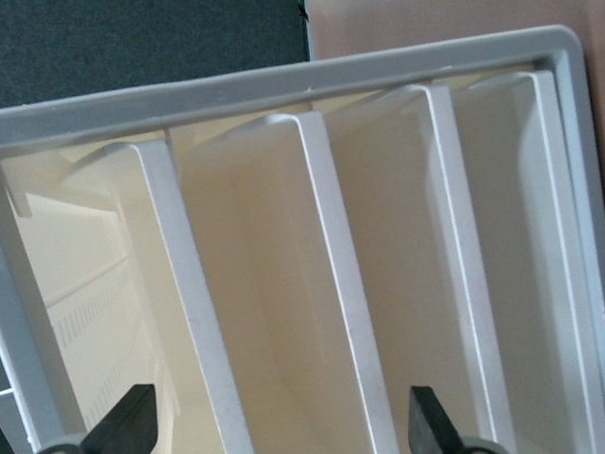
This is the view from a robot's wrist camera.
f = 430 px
Give the depth of the surface at (x=596, y=7) relative to the camera. Measure in inches. Leave out the unit.

8.6

Give the depth of the surface at (x=427, y=423) relative to the camera. Measure in inches. Leave out the unit.

4.9

Give the depth of the surface at (x=501, y=93) relative to the camera. Measure in inches. Leave out the unit.

9.7

Give the depth of the surface at (x=197, y=83) relative to the camera. Measure in inches. Leave out the unit.

6.8

Give the depth of the surface at (x=498, y=256) relative to the camera. Measure in inches. Leave out the unit.

11.3

Give the depth of the surface at (x=304, y=213) relative to the camera. Measure in inches. Leave out the unit.

8.3

